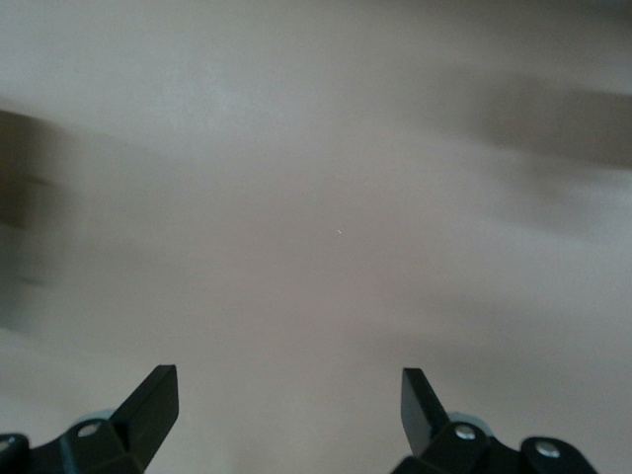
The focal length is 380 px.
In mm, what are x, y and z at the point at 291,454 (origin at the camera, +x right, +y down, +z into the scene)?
(-45, 365, 640)

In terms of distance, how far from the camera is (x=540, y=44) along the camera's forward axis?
1.674 ft

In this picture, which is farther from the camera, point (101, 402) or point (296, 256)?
point (101, 402)

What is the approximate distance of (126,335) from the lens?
632 millimetres

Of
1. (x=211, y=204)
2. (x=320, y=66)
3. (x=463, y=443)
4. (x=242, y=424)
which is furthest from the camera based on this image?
(x=242, y=424)

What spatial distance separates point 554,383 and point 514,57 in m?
0.483

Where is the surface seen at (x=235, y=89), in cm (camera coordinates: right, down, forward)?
(-12.1, -21.7, 55.4)

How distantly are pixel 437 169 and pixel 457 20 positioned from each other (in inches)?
7.91

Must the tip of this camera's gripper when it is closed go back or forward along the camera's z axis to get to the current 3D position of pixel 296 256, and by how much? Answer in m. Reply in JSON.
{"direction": "forward", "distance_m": 0.421}

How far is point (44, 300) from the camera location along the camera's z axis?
2.082ft

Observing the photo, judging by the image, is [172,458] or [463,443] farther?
[172,458]

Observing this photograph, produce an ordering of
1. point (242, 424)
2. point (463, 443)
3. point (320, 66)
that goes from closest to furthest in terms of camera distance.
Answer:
1. point (463, 443)
2. point (320, 66)
3. point (242, 424)

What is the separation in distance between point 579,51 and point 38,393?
100.3 cm

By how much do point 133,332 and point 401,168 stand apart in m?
0.503

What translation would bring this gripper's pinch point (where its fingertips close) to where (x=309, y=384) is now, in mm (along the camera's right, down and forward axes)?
(-4, 177, 453)

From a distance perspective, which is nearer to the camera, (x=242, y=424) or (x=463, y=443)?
(x=463, y=443)

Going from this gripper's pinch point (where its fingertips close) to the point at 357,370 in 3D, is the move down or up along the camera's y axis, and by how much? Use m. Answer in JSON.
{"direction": "down", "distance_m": 0.150}

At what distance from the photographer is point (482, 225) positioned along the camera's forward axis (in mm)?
554

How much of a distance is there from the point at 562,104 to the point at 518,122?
0.200ft

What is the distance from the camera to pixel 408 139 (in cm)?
54.4

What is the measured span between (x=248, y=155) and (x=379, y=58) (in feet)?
0.759

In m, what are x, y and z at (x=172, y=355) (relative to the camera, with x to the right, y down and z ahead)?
(-0.242, 0.193, 0.630)

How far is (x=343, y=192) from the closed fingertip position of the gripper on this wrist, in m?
0.423

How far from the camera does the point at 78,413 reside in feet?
2.179

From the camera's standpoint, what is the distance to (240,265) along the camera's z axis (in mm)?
595

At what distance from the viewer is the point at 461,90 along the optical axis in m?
0.528

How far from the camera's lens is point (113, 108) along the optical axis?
574 mm
